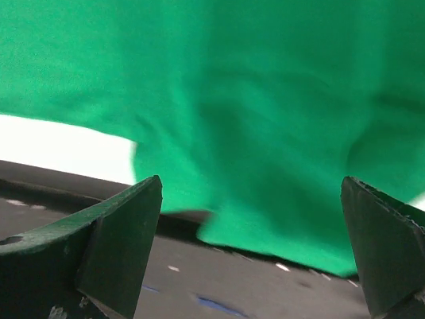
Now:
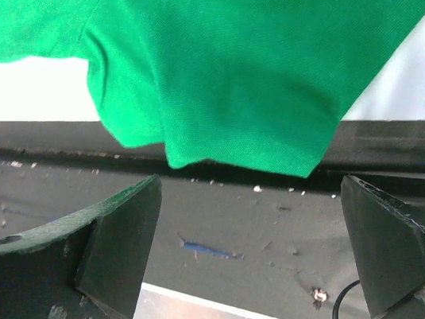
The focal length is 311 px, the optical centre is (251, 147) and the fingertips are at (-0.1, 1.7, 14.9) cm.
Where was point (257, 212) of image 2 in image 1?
[276, 283]
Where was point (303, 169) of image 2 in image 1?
[335, 267]
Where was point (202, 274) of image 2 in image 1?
out of view
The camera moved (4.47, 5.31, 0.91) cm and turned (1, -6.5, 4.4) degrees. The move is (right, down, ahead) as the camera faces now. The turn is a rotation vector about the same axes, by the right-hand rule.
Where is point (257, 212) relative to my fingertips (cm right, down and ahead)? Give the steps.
Match in image 1: (276, 283)
Lens distortion: small
Corrected for the turn = (276, 283) rotated by (-1, 6.5, -4.4) degrees = (323, 288)
Shift in y = 288 − 212 = 76 px
Pixels from centre = 288 − 147 = 141 px
Depth = (focal length × move down − pixels from centre × move ahead) ÷ shift = (311 × 5.31 − 141 × 0.91) ÷ 76 = (1651.41 − 128.31) ÷ 76 = 1523.1 ÷ 76 = 20.0 cm
Right of the camera = (x − centre x) × depth ÷ focal length = (257 − 251) × 20.0 ÷ 311 = 0.4 cm
Down from the camera = (y − centre y) × depth ÷ focal length = (212 − 147) × 20.0 ÷ 311 = 4.2 cm
Offset = (right, down, depth) − fingertips = (0.4, 4.2, 20.0) − (-0.1, 1.7, 14.9) = (0.5, 2.5, 5.1) cm
Between the fingers? no
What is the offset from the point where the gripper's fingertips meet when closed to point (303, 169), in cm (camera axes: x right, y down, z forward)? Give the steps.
Match in image 1: (335, 267)
Lens distortion: small
Corrected for the turn = (335, 267) rotated by (-1, 6.5, -4.4) degrees = (385, 270)
Shift in y = 270 − 169 = 101 px
Pixels from centre = 270 − 147 = 123 px
Depth = (focal length × move down − pixels from centre × move ahead) ÷ shift = (311 × 5.31 − 123 × 0.91) ÷ 101 = (1651.41 − 111.93) ÷ 101 = 1539.48 ÷ 101 = 15.2 cm
Right of the camera = (x − centre x) × depth ÷ focal length = (303 − 251) × 15.2 ÷ 311 = 2.5 cm
Down from the camera = (y − centre y) × depth ÷ focal length = (169 − 147) × 15.2 ÷ 311 = 1.1 cm
Offset = (right, down, depth) − fingertips = (2.5, 1.1, 15.2) − (-0.1, 1.7, 14.9) = (2.6, -0.6, 0.3) cm
Between the fingers? maybe
